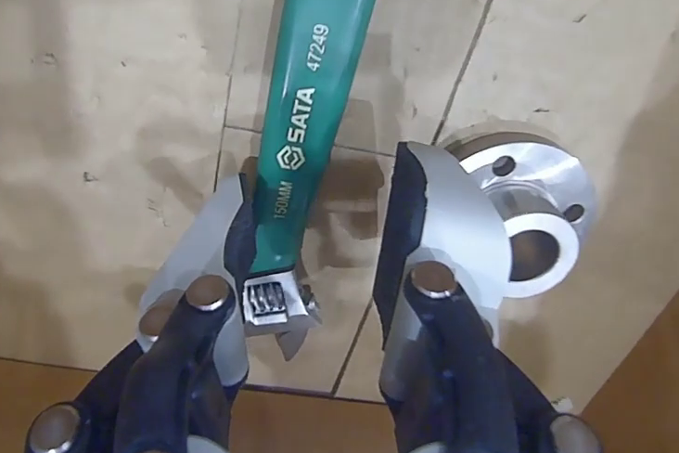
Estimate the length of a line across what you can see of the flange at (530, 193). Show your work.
Real size ≈ 4.5 cm
Opposite edges: (506, 132), (563, 278)
Size in the image = √((563 - 506)² + (278 - 132)²) = 157 px
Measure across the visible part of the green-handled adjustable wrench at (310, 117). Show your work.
Real size ≈ 1.9 cm
Opposite edges: (267, 110), (340, 123)
Size in the image = √((340 - 267)² + (123 - 110)²) = 74 px
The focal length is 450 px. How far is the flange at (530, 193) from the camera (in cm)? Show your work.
Depth = focal length × real size / size in the image = 450 × 4.5 / 157 = 12.9 cm
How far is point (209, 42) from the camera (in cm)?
11.4
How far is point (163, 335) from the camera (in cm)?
7.9
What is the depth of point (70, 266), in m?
0.146
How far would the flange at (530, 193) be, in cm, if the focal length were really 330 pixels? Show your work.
Depth = focal length × real size / size in the image = 330 × 4.5 / 157 = 9.5 cm
